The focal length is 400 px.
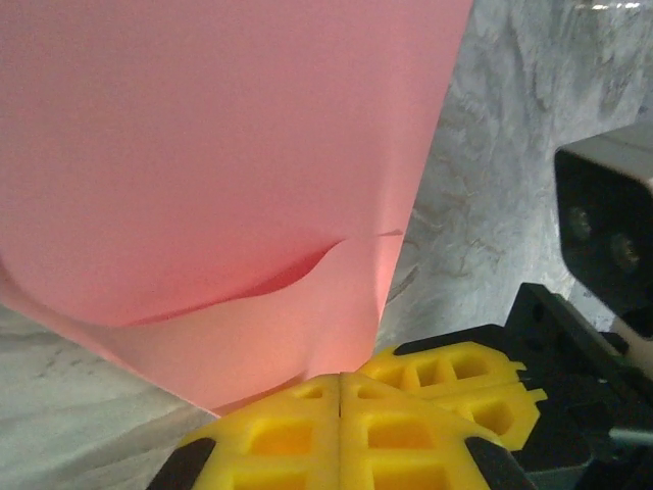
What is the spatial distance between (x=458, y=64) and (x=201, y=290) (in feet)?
0.327

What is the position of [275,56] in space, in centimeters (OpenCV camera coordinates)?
(-1.0, -3.4, 7.1)

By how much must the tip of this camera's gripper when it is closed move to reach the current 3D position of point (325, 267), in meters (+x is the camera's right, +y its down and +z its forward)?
(-0.003, -0.030, 0.006)

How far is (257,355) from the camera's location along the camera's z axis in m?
0.089

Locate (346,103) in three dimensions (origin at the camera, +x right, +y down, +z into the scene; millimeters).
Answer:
(3, -32, 89)

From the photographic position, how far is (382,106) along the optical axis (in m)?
0.099

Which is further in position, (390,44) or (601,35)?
(601,35)

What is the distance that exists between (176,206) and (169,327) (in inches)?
0.84

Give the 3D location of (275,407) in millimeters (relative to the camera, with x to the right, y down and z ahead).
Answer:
(-10, 30, 73)

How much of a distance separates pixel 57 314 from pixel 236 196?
0.034m

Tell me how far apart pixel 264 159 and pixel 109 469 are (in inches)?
2.53

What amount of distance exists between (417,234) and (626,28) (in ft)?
0.872

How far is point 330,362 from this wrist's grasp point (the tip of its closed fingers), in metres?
0.021

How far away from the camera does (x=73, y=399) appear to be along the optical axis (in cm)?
6.4

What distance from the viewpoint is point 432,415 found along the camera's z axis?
6.9 centimetres

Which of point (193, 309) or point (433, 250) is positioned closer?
point (193, 309)

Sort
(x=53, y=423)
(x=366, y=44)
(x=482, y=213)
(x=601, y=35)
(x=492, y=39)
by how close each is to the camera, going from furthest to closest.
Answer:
(x=601, y=35) → (x=482, y=213) → (x=492, y=39) → (x=366, y=44) → (x=53, y=423)

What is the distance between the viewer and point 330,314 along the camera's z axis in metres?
0.106

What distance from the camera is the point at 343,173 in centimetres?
9.4

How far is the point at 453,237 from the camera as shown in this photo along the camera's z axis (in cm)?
16.1

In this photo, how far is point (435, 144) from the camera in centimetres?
12.5

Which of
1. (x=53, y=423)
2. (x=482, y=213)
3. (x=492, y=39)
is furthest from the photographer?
(x=482, y=213)

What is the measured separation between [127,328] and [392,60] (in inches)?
3.22

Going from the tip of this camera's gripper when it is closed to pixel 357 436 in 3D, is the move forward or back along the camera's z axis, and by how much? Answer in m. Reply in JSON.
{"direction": "back", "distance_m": 0.030}

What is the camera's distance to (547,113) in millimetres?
202

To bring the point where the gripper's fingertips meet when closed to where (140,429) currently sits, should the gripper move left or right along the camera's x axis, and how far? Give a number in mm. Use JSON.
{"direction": "left", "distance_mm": 38}

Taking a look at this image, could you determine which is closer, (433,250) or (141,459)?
(141,459)
